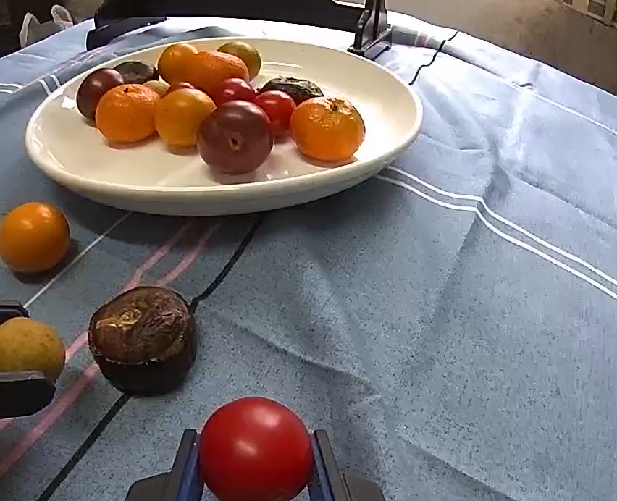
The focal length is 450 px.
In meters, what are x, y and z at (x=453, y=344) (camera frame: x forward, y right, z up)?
(0.174, 0.060, -0.037)

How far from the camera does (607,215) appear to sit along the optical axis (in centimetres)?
27.3

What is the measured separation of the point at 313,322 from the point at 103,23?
1.764 ft

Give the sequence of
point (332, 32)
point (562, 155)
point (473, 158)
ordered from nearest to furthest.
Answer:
point (473, 158) → point (562, 155) → point (332, 32)

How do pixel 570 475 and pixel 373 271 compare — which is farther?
pixel 373 271

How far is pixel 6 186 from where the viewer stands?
0.790ft

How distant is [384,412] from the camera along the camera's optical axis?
13.7cm

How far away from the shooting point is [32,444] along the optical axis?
123 mm

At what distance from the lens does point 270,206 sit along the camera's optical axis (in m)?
0.203

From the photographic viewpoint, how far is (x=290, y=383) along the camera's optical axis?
0.153 m

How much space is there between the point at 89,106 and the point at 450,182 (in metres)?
0.243

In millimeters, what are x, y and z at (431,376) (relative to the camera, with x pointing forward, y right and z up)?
(162, 48, -46)

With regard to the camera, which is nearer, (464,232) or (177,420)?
(177,420)

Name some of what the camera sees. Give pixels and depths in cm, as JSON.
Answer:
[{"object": "red tomato", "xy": [255, 454], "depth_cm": 9.4}, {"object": "bench", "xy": [508, 360], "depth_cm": 17.0}]

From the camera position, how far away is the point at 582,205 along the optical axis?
27.7 cm

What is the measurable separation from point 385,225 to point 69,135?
214mm

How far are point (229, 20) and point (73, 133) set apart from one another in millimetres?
357

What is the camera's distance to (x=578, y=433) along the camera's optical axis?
5.68 inches
